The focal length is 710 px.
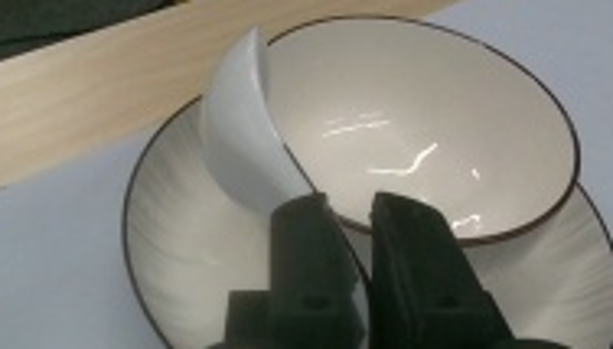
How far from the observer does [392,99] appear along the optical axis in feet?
0.92

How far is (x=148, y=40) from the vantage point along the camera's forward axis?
1.301 feet

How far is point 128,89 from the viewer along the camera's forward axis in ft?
1.20

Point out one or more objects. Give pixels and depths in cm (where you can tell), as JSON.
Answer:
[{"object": "bowl", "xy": [425, 125], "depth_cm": 28.2}, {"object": "spoon", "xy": [249, 138]}]

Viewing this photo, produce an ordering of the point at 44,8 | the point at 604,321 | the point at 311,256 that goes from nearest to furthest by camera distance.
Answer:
the point at 311,256 → the point at 604,321 → the point at 44,8

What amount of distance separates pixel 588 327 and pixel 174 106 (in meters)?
0.22

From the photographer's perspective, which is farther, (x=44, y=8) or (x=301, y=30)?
(x=44, y=8)

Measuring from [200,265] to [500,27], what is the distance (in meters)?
0.25

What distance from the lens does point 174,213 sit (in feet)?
0.86

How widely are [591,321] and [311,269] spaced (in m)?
0.19

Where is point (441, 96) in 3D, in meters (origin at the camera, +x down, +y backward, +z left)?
(-0.030, -0.278, -0.052)

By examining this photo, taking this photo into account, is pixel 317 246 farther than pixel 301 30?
No

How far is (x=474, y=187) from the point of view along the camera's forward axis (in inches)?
10.91

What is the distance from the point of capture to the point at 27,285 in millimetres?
250

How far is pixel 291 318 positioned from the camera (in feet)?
0.25

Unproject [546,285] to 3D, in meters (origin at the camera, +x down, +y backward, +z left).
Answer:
(0.042, -0.267, -0.090)

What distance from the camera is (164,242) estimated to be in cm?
25.2

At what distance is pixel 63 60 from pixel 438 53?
206 millimetres
